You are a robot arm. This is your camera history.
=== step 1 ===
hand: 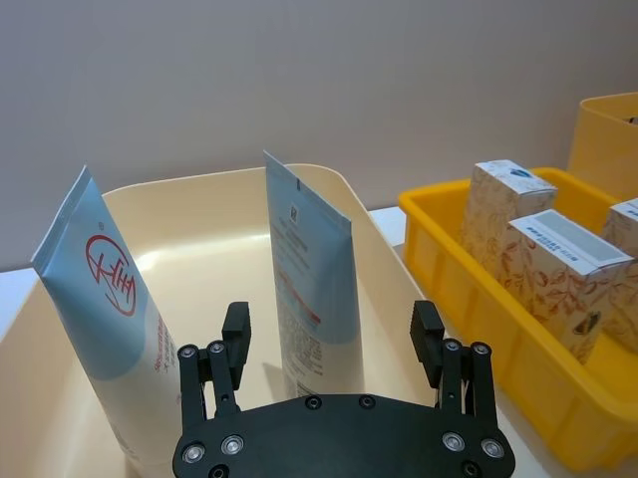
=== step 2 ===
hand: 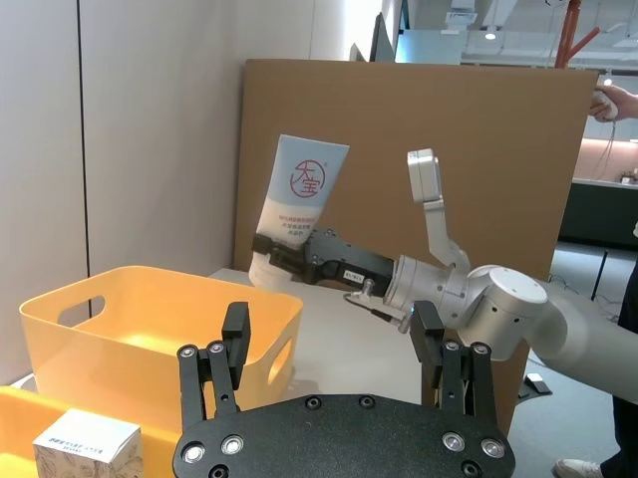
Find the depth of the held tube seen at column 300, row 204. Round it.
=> 0.39 m
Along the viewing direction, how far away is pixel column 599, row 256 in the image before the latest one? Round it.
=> 0.22 m
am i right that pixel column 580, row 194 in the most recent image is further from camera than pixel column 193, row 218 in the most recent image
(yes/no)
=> yes
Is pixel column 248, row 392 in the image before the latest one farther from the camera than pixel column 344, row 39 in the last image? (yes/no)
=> no
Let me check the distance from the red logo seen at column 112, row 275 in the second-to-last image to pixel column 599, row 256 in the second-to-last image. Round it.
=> 0.26 m
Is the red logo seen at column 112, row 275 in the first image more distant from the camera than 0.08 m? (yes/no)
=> yes
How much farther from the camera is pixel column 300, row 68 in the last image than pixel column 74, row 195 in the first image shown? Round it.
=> 0.71 m
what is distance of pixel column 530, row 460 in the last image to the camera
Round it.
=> 1.35 m
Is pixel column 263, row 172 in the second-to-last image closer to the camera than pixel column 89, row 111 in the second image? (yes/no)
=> yes
